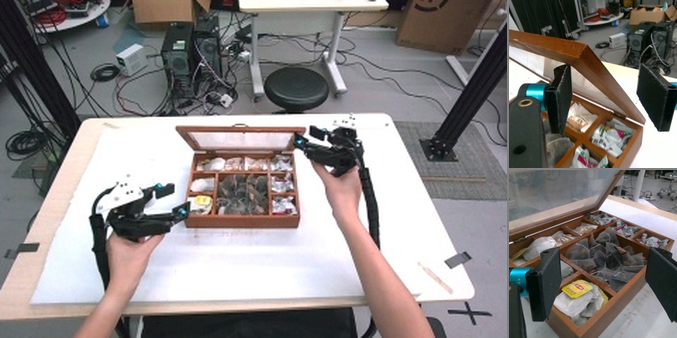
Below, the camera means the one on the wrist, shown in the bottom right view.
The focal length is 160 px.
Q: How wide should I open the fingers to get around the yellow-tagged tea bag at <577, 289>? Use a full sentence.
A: The yellow-tagged tea bag at <577, 289> is approximately 33 mm in width.
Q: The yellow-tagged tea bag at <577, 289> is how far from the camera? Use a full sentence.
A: The picture puts the yellow-tagged tea bag at <577, 289> at a depth of 192 mm.
